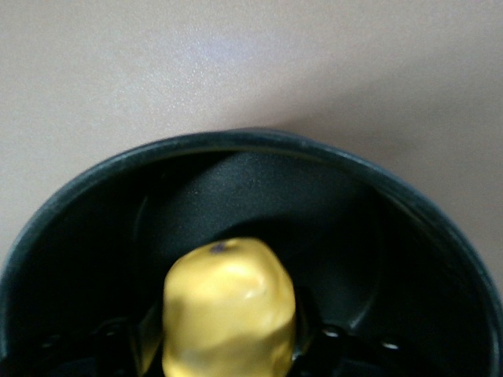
(1) Is the separation between the potato near (228, 310) and the tool tip below 0.86 inches?
Solution: no
